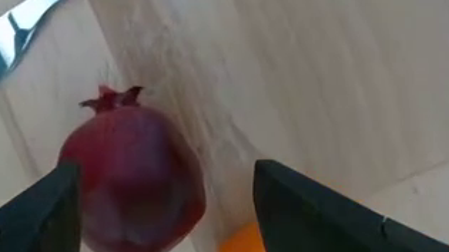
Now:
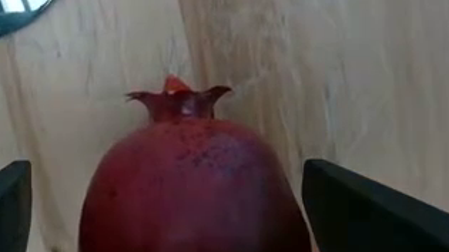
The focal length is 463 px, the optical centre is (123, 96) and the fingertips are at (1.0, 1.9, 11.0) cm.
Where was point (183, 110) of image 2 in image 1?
[115, 104]
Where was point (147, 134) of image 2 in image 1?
[92, 122]
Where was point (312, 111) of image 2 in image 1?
[210, 93]
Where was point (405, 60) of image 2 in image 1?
[261, 47]
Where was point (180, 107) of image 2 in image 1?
[113, 103]
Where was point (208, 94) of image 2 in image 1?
[130, 92]
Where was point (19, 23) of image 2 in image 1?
[5, 72]
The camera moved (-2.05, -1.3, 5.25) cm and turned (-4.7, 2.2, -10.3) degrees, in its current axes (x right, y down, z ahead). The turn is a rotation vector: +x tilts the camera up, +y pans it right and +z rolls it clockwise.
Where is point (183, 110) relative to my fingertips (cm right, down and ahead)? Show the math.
Match in image 1: (115, 104)
Lens distortion: small
Corrected for the turn = (115, 104) rotated by (4.7, -2.2, 10.3) degrees = (99, 63)
Parallax in x = 99 − 183 = -84 px
Pixels from centre = 99 − 123 = -24 px
Depth = (focal length × move right − pixels from centre × move ahead) ÷ parallax = (463 × (-2.05) − (-24) × 5.25) ÷ (-84) = (-949.15 − (-126)) ÷ (-84) = -823.15 ÷ (-84) = 9.8 cm
Right of the camera = (x − centre x) × depth ÷ focal length = (183 − 123) × 9.8 ÷ 463 = 1.3 cm
Down from the camera = (y − centre y) × depth ÷ focal length = (110 − 96) × 9.8 ÷ 463 = 0.3 cm
Offset = (right, down, depth) − fingertips = (1.3, 0.3, 9.8) − (1.0, 1.9, 11.0) = (0.3, -1.6, -1.2) cm
Would closing now pinch that exact spot? no
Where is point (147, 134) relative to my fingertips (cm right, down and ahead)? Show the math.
Match in image 1: (92, 122)
Lens distortion: small
Corrected for the turn = (92, 122) rotated by (4.7, -2.2, 10.3) degrees = (73, 77)
Parallax in x = 73 − 147 = -74 px
Pixels from centre = 73 − 123 = -50 px
Depth = (focal length × move right − pixels from centre × move ahead) ÷ parallax = (463 × (-2.05) − (-50) × 5.25) ÷ (-74) = (-949.15 − (-262.5)) ÷ (-74) = -686.65 ÷ (-74) = 9.3 cm
Right of the camera = (x − centre x) × depth ÷ focal length = (147 − 123) × 9.3 ÷ 463 = 0.5 cm
Down from the camera = (y − centre y) × depth ÷ focal length = (134 − 96) × 9.3 ÷ 463 = 0.8 cm
Offset = (right, down, depth) − fingertips = (0.5, 0.8, 9.3) − (1.0, 1.9, 11.0) = (-0.5, -1.1, -1.7) cm
Would closing now pinch that exact spot? maybe
